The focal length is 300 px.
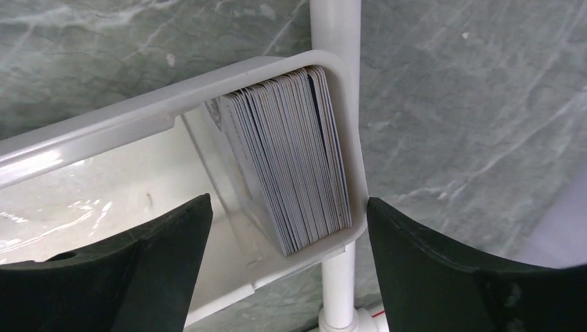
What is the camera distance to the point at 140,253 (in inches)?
3.29

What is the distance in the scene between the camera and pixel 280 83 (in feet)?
0.371

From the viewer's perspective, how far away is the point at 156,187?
16.7 centimetres

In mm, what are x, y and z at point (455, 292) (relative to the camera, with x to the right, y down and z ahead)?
(34, 27, 64)

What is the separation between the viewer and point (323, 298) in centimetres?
26.7

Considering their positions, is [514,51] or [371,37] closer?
[371,37]

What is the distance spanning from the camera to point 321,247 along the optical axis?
15.2cm

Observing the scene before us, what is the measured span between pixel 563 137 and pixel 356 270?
25.7 centimetres

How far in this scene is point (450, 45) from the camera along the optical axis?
0.674ft

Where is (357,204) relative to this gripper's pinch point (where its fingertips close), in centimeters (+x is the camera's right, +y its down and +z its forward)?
(3.5, 0.1, 0.0)

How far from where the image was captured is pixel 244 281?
0.144 m

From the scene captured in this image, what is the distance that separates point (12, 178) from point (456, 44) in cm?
24.5

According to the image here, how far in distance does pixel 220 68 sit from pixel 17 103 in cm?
9.0

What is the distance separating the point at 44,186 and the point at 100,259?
109 millimetres

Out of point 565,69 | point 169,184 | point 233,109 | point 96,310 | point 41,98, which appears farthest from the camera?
point 565,69

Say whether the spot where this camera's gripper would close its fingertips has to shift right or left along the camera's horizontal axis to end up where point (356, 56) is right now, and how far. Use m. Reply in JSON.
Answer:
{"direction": "right", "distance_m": 0.037}

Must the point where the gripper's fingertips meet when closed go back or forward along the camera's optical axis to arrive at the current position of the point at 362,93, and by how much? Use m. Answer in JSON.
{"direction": "forward", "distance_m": 0.046}

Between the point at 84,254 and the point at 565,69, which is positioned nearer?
the point at 84,254

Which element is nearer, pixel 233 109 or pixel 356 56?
pixel 233 109

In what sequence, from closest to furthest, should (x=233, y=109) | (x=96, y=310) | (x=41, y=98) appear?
(x=96, y=310)
(x=233, y=109)
(x=41, y=98)

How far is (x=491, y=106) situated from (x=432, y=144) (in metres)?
0.062

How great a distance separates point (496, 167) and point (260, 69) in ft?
0.892

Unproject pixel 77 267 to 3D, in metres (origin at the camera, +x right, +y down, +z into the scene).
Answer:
(-0.046, 0.021, 0.061)

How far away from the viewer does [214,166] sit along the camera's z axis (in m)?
0.175

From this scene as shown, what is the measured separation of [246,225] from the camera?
176 mm

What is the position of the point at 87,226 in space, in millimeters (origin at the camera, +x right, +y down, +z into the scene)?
(-114, 34, 161)

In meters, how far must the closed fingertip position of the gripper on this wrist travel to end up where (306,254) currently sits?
0.028
